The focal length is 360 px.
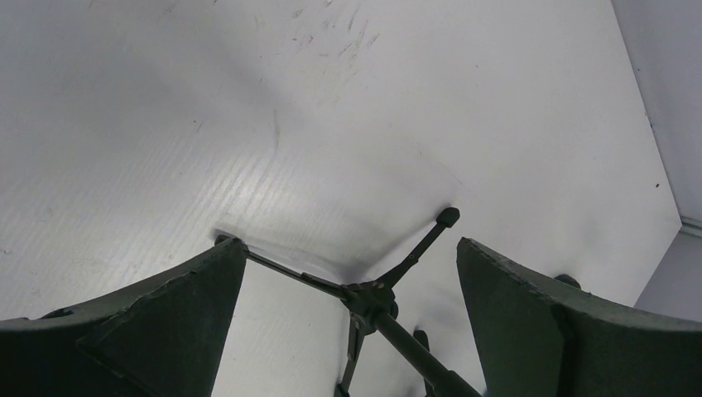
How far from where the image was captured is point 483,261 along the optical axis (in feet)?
0.40

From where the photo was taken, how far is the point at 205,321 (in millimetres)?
108

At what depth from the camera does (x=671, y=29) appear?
0.39m

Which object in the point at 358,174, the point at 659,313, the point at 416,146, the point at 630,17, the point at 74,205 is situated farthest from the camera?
the point at 659,313

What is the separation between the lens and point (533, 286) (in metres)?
0.09

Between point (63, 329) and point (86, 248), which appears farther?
point (86, 248)

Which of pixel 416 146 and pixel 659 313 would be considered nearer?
pixel 416 146

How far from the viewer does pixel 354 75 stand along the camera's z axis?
0.25m

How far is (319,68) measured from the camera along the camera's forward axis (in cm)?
23.4

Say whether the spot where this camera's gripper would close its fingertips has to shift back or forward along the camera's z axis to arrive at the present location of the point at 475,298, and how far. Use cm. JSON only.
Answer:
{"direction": "back", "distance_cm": 2.3}

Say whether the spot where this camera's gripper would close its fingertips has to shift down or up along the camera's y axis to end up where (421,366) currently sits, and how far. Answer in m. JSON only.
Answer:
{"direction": "down", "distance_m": 0.085}

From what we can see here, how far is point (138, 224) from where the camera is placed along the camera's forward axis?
0.21 metres

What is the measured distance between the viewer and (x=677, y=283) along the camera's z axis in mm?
720

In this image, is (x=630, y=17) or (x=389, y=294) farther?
(x=630, y=17)

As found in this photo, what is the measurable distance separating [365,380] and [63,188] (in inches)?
11.78

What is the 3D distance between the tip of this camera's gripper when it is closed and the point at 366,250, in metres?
0.16

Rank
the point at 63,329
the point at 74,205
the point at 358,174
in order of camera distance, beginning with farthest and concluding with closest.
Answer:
the point at 358,174 → the point at 74,205 → the point at 63,329

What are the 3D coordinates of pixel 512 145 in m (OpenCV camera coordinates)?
(0.160, -0.059, 0.366)

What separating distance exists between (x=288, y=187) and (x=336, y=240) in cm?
6.2

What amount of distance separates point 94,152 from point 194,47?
0.08 metres

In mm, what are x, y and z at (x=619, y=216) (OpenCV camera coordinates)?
(423, 21, 569)

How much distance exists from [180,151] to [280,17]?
0.10 m

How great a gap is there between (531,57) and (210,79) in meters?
0.29

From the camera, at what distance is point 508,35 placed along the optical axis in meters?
0.32

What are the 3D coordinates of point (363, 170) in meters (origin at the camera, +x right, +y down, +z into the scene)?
(0.006, -0.025, 0.277)

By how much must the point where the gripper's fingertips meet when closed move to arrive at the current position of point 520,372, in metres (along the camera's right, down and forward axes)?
(0.045, 0.026, -0.056)
